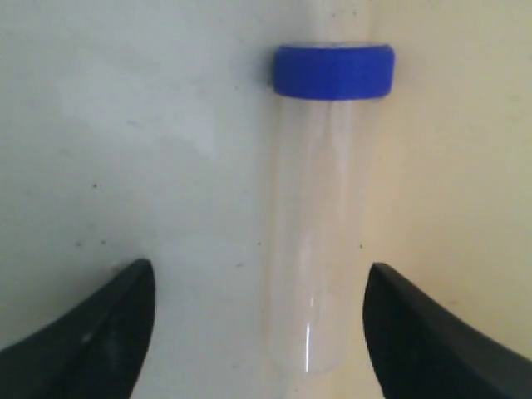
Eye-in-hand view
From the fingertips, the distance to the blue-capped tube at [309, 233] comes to 1 inch.
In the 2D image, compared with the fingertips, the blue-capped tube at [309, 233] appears higher.
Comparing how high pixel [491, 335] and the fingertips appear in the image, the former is lower.
